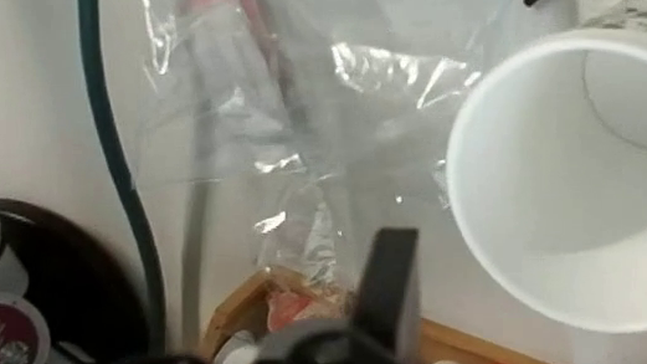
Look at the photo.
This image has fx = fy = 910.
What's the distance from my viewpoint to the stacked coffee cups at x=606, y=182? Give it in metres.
Roughly 0.334 metres from the viewpoint.

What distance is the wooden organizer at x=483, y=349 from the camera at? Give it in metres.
Maybe 0.435 metres.

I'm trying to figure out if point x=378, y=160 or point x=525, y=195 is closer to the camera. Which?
Point x=525, y=195, I think.

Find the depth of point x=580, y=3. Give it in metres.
0.345 metres.

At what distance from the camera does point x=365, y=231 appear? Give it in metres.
It's roughly 0.449 metres from the lens.

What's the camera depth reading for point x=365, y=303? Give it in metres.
Around 0.132 metres.

